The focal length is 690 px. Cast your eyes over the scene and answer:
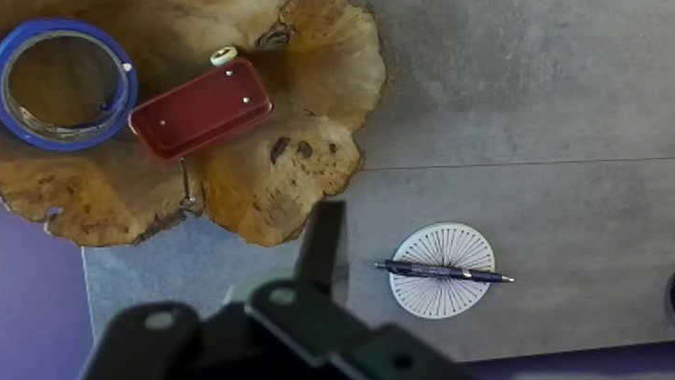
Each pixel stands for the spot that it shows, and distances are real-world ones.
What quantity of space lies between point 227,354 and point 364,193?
51.4 cm

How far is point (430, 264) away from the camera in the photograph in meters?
0.658

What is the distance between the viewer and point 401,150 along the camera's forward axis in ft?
2.017

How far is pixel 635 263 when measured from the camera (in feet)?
2.301

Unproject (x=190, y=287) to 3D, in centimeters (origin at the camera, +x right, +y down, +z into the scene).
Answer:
(-13.1, 8.7, 64.3)

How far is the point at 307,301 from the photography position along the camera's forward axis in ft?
0.390

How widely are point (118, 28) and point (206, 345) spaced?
456 millimetres

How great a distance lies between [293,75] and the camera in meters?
0.546

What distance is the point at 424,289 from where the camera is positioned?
0.669 meters

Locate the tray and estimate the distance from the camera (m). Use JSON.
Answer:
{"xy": [162, 26], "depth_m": 0.527}

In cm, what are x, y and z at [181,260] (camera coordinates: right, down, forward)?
(-13.7, 6.1, 63.1)

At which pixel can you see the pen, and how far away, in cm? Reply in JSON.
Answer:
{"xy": [443, 272], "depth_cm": 66.1}

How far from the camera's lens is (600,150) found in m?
0.640

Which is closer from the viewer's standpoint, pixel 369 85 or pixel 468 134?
pixel 369 85

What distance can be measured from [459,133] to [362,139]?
0.088 m

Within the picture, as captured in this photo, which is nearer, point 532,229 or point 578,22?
point 578,22

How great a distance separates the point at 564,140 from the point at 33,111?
44.8 centimetres

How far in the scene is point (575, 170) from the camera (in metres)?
0.645

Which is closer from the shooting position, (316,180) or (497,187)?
(316,180)
